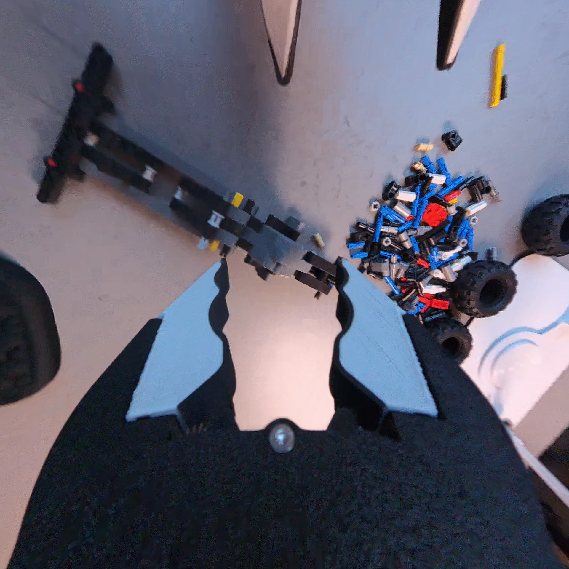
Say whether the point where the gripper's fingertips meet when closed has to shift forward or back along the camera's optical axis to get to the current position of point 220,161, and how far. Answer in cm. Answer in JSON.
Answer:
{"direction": "forward", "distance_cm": 2.6}

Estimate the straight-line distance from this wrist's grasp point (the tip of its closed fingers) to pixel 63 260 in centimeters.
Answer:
16.9

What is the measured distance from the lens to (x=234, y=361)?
0.750 feet

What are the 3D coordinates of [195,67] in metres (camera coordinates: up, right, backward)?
(0.146, -0.060, -0.160)

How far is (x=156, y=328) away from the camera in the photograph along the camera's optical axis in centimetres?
8.5

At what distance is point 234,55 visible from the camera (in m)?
0.162

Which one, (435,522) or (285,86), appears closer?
(435,522)

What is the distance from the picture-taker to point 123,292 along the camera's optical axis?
0.194 m

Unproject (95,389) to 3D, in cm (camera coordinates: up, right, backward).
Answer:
(-2.9, -5.2, -6.5)

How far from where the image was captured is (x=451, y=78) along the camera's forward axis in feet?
0.612

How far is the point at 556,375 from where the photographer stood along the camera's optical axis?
0.978ft

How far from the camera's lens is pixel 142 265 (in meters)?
0.191

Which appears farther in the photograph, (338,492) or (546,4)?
(546,4)

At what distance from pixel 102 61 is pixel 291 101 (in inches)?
4.67

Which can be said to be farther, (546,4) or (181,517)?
(546,4)

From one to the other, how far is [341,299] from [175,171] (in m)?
0.140

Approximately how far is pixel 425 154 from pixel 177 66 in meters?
0.198

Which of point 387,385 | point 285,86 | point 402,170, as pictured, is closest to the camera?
point 387,385

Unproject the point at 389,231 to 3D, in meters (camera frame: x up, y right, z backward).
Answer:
(0.046, 0.093, -0.210)

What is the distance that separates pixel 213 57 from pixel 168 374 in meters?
0.201

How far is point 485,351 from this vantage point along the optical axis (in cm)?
27.0

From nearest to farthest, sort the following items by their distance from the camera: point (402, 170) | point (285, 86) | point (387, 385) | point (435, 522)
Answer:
point (435, 522) < point (387, 385) < point (285, 86) < point (402, 170)

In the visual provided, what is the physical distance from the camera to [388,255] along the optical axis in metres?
0.216

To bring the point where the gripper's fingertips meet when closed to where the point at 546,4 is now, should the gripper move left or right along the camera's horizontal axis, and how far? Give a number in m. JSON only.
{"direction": "right", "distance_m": 0.199}

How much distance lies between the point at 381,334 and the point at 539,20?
0.958 ft

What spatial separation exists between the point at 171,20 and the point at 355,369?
0.751 ft

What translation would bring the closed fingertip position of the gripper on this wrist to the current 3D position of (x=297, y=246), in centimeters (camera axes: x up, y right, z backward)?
(1.1, 0.9, -0.4)
